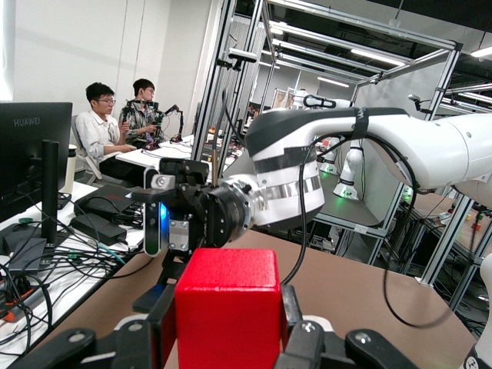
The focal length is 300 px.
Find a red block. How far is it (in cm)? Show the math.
Pixel: (227, 297)
Opposite edges: (176, 309), (281, 309)
Apparent span = 281 - 176 = 105 px
Real span ~ 4.9 cm
Depth = focal length * real span / apparent span = 300 * 4.9 / 105 = 14.0 cm
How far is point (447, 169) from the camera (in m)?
0.433
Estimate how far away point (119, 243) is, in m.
1.041
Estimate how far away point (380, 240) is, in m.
2.284
